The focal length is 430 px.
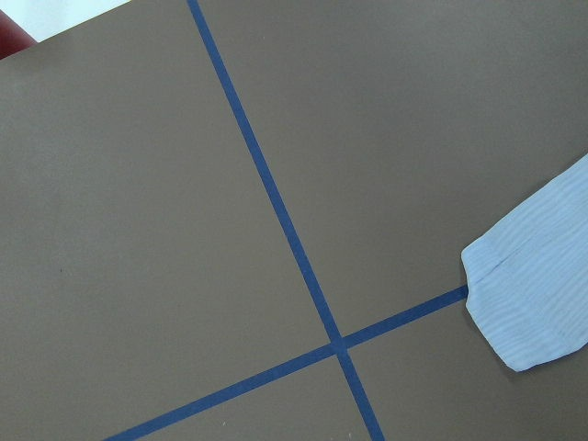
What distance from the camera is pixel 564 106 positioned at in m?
0.381

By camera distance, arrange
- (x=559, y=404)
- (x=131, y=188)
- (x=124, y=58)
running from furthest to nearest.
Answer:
(x=124, y=58) → (x=131, y=188) → (x=559, y=404)

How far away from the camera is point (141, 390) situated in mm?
368

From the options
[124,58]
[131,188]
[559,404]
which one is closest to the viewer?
[559,404]

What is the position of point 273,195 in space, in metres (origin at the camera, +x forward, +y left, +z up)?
(0.390, 0.019, 0.025)

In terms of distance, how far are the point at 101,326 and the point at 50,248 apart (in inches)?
3.60

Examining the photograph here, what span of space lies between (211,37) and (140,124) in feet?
0.371

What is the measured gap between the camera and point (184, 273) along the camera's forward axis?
384mm

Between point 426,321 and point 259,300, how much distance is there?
5.61 inches

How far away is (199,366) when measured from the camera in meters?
0.367

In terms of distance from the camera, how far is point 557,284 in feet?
1.148

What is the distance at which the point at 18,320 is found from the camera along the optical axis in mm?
390

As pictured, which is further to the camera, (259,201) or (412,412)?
(259,201)

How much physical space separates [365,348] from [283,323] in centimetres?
7.2

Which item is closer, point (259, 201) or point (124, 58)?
point (259, 201)

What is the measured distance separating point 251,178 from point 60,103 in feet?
0.704

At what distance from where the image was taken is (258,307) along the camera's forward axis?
37.2 centimetres

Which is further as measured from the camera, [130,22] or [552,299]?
[130,22]

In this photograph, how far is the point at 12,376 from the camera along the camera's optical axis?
381 millimetres

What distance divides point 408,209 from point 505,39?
18.7 cm

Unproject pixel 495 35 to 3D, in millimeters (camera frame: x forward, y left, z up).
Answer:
(400, -189, 176)

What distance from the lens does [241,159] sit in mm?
400

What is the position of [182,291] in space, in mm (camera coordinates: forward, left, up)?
(381, 100, -61)
